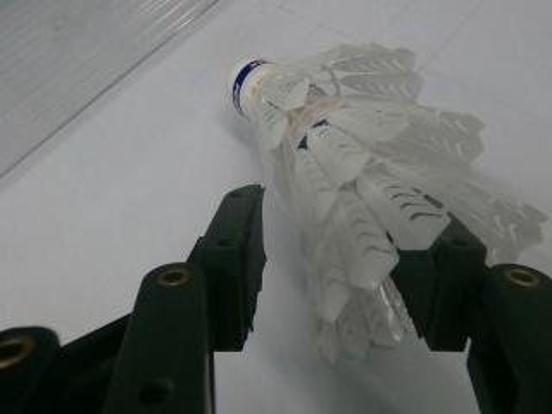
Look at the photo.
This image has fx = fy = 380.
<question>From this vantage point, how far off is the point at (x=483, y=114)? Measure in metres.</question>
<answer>0.149</answer>
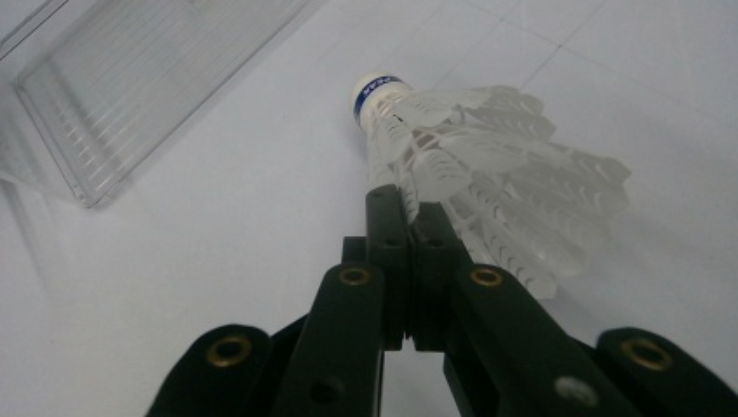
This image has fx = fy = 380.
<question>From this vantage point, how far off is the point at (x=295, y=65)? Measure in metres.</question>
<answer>0.200</answer>
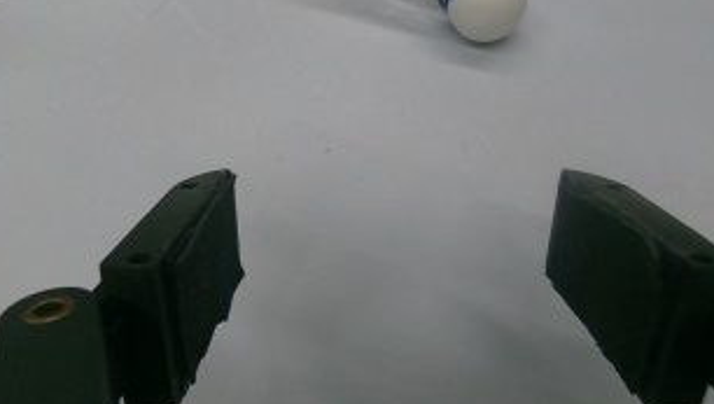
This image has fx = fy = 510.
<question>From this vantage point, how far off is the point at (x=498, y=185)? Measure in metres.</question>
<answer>0.141</answer>
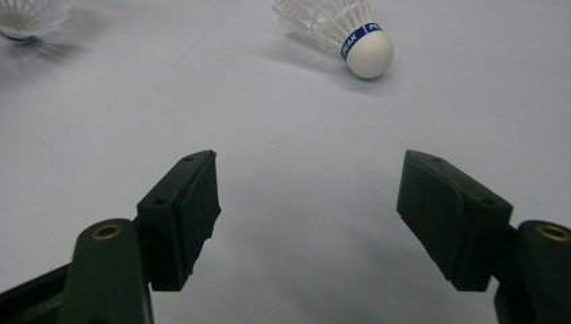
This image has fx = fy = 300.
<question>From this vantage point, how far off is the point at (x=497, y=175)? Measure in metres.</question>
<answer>0.129</answer>
